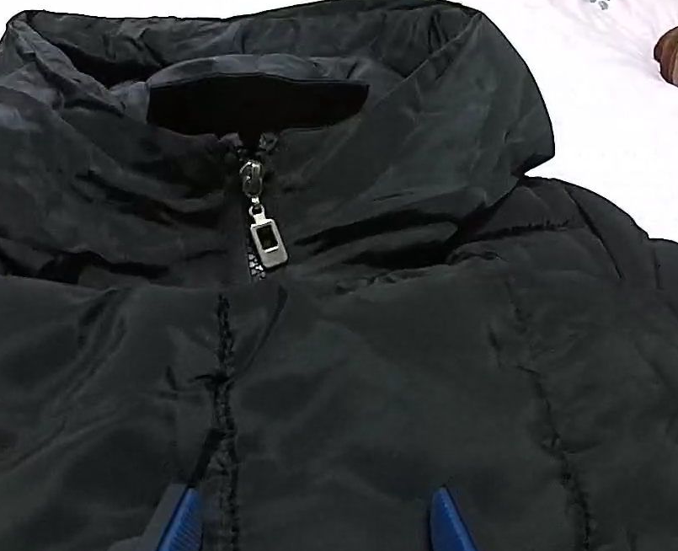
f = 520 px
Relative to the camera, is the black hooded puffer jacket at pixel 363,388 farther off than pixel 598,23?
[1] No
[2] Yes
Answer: 1
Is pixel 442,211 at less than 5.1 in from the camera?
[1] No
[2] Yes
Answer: 1
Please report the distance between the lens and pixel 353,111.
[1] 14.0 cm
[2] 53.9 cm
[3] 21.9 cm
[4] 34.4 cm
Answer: 3
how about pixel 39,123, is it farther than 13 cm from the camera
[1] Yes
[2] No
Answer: 1
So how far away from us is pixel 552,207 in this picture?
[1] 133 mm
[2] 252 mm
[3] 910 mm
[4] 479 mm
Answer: 2
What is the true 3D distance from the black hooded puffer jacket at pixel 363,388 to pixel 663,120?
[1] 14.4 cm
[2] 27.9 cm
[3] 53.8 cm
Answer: 3
